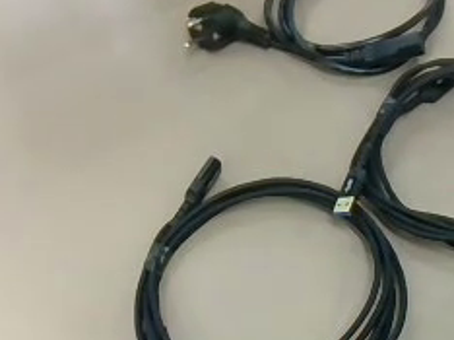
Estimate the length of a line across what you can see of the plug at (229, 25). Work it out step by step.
True span: about 5.5 cm
Edges: (187, 29), (255, 23)
Span in the image = sqrt((255 - 187)^2 + (29 - 23)^2) = 68 px
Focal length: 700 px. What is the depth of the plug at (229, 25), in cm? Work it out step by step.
Distance from the camera = focal length * true span / span in the image = 700 * 5.5 / 68 = 56.6 cm
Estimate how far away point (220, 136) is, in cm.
51.0
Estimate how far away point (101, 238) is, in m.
0.47
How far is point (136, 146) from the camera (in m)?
0.51
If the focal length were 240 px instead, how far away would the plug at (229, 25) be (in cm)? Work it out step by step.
Distance from the camera = focal length * true span / span in the image = 240 * 5.5 / 68 = 19.4 cm
